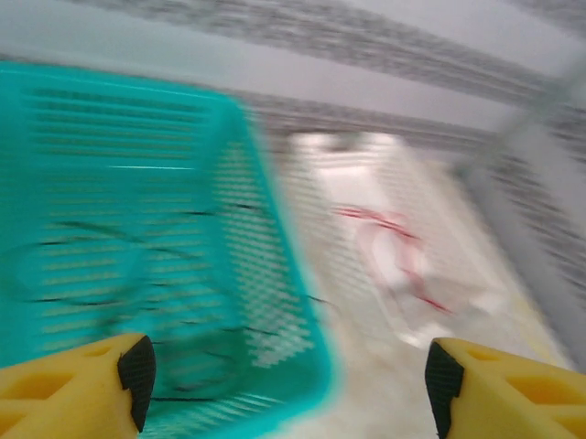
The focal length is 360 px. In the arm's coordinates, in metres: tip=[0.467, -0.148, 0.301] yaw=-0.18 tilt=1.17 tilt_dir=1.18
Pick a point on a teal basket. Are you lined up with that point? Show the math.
Teal basket: pixel (141, 221)
Where the gripper would land if lowered straight down: below the image
Offset right in the image ≈ -0.052 m
Offset up in the image ≈ 0.217 m
Image right, in the arm's axes = (cos(yaw), sin(yaw)) = (cos(-0.18), sin(-0.18)) = (0.984, -0.179)
Image up, in the arm's axes = (-sin(yaw), cos(yaw)) = (0.179, 0.984)
Move = offset right × image right + offset up × image up = -0.052 × (0.984, -0.179) + 0.217 × (0.179, 0.984) = (-0.012, 0.223) m
New position = tip + move = (0.467, -0.148) + (-0.012, 0.223) = (0.455, 0.075) m
Length of the move = √((-0.012)² + 0.223²) = 0.223 m
Lined up (within 0.02 m)? 0.223 ≥ 0.02, so no
